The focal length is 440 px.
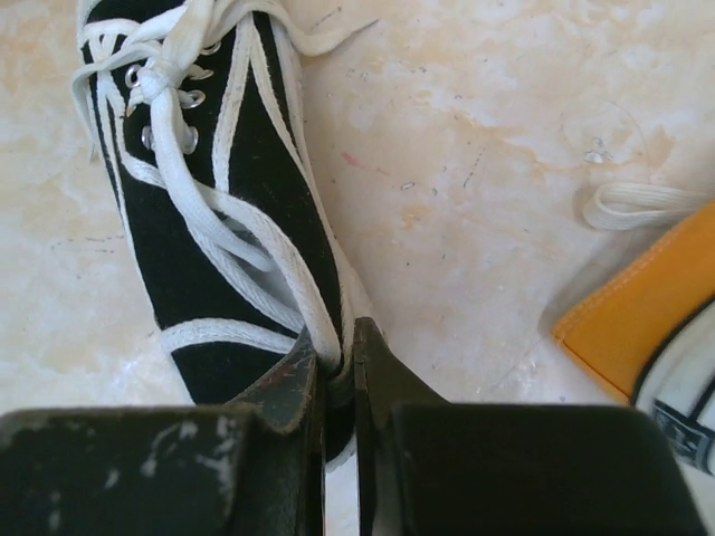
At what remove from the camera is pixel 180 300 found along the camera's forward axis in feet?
0.481

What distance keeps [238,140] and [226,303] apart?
5.2 cm

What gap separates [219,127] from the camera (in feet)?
0.434

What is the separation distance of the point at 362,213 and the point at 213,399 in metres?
0.105

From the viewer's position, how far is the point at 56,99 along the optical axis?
22.7 cm

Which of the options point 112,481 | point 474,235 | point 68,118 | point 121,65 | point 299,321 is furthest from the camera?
point 68,118

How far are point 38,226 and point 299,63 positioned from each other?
0.156m

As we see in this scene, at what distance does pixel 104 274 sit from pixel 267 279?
121 mm

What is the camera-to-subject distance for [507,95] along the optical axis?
0.671 feet

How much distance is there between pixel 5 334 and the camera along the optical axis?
217mm

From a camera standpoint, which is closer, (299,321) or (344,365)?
(344,365)

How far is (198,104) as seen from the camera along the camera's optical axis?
0.136 m

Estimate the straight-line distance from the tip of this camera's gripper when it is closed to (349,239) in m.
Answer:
0.066

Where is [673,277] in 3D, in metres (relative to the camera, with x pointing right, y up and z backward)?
(0.112, -0.002, -0.153)

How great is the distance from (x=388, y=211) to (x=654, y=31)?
14.9 centimetres

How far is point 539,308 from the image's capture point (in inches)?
7.64

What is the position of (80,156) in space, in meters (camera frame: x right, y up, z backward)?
(-0.142, 0.059, -0.223)

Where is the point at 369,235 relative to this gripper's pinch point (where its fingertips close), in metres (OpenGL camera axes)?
(0.009, 0.037, -0.056)

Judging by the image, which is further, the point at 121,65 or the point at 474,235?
the point at 474,235

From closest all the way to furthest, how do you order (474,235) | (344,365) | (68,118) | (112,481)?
(112,481), (344,365), (474,235), (68,118)

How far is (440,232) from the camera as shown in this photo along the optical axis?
201mm

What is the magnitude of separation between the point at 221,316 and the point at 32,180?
0.522 feet

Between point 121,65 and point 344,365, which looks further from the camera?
point 121,65

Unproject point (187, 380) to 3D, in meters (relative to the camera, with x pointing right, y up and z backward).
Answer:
(-0.058, -0.037, -0.147)

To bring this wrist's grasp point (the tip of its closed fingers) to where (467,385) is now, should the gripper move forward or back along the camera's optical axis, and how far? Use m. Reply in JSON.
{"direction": "forward", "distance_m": 0.045}

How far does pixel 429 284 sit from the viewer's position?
20.0 cm

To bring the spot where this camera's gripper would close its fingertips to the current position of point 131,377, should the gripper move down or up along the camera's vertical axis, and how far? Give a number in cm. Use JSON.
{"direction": "down", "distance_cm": 3.1}
